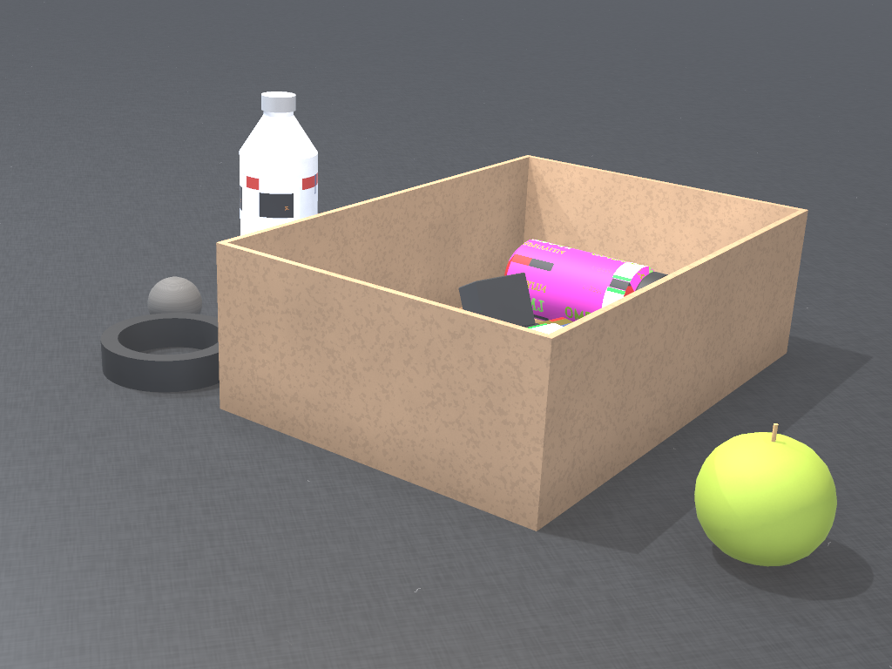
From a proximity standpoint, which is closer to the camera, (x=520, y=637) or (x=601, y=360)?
(x=520, y=637)

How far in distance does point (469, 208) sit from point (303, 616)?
1.619 feet

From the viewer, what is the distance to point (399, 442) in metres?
0.772

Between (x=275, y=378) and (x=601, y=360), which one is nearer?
(x=601, y=360)

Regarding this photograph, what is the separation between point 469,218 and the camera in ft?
3.455

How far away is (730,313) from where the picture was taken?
89.1 cm

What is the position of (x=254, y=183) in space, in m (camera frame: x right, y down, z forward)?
(-0.166, -0.131, 1.082)

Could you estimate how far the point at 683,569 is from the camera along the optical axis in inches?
27.27

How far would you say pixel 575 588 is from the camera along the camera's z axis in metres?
0.669

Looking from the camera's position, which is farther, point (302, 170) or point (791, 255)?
point (302, 170)

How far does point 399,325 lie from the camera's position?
746mm

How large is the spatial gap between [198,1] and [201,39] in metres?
0.706

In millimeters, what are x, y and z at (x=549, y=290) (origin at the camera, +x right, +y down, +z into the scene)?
(81, -35, 979)

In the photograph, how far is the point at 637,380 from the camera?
78.8 cm

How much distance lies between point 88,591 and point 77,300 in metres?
0.460

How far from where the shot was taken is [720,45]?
2821mm

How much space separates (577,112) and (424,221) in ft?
3.377

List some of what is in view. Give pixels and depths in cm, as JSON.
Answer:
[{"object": "cube", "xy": [500, 299], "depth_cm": 90.7}]
